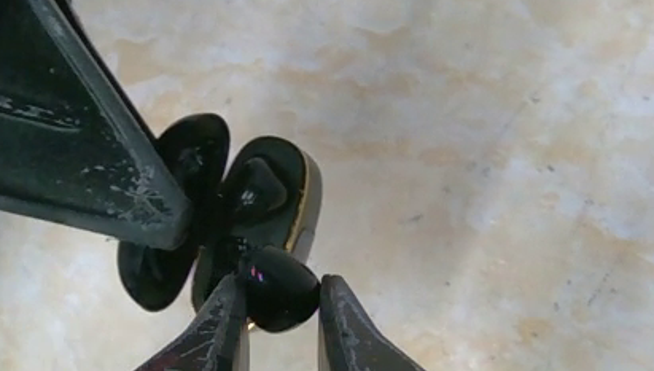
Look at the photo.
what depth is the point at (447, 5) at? 33.9 centimeters.
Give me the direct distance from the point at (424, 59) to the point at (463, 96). 2.8 centimeters.
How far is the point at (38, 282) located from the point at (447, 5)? 27.9 centimeters.
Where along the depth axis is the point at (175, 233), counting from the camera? 16.3 centimeters.
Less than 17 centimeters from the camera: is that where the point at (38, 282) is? No.
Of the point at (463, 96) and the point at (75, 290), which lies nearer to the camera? The point at (463, 96).
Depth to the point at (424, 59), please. 33.9 centimeters.
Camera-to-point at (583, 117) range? 30.9 centimeters.
